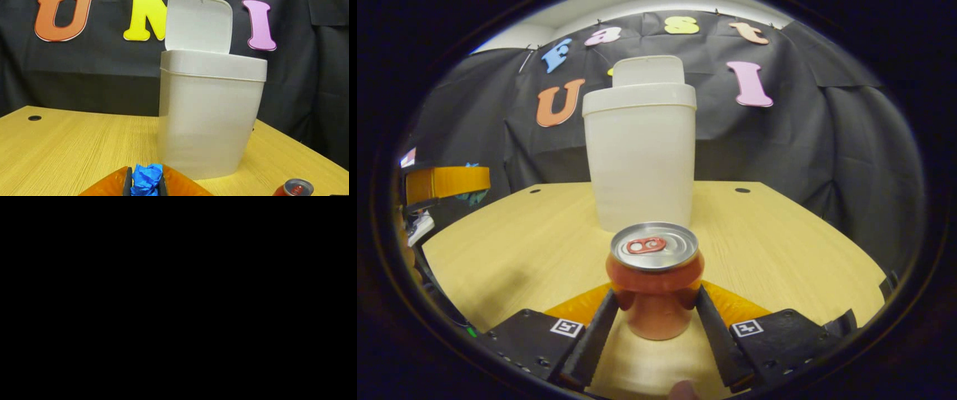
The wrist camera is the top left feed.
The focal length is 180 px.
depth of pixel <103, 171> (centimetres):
31.3
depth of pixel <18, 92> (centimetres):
58.4
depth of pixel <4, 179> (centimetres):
18.2
